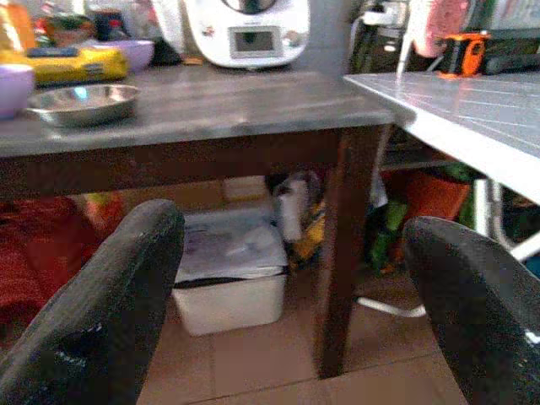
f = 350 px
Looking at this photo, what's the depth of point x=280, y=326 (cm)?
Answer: 103.1
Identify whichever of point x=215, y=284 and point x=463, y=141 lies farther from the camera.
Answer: point x=215, y=284
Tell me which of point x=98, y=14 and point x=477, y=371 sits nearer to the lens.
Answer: point x=477, y=371
